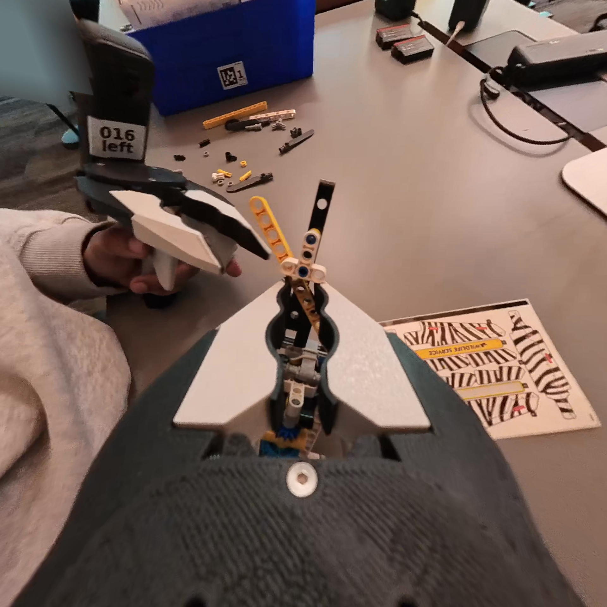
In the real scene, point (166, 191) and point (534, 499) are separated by 35 cm, point to point.
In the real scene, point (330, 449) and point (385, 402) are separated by 16 cm, point to point.
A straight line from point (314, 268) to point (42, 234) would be 29 cm long.
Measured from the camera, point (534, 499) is 17 cm away.
